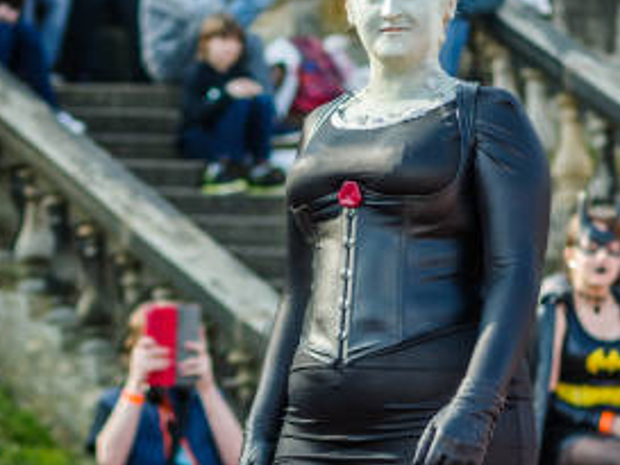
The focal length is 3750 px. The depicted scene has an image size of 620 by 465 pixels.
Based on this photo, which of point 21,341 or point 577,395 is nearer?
point 577,395

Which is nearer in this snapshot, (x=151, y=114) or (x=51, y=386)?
(x=51, y=386)

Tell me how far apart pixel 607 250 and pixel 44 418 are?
13.3ft

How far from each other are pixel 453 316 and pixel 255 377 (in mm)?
8353

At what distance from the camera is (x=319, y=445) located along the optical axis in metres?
7.43

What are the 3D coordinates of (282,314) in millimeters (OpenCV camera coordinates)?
(-57, 172, 7876)

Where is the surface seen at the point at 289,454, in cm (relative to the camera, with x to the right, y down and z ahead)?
(-4, 45, 752)

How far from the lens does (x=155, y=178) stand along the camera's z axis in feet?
65.7

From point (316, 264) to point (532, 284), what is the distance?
0.58 meters

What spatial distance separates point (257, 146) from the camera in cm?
2034

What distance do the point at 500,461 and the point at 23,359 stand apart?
10803 mm

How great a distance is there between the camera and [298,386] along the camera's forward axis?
7.54 meters

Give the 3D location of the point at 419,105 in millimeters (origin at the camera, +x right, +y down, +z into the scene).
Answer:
(222, -259, 7650)

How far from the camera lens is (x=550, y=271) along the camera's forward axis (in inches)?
794

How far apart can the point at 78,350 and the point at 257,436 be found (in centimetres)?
968

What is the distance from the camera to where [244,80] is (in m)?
20.1

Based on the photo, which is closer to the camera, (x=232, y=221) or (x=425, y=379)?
(x=425, y=379)

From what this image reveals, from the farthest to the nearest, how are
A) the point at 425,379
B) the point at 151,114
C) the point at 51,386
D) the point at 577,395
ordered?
the point at 151,114 → the point at 51,386 → the point at 577,395 → the point at 425,379

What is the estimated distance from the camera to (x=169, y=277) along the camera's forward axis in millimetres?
16595

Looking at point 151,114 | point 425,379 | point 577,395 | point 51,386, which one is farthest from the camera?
point 151,114

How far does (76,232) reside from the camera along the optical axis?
1793cm

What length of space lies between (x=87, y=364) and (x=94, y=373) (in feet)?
0.27

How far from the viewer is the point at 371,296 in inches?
293
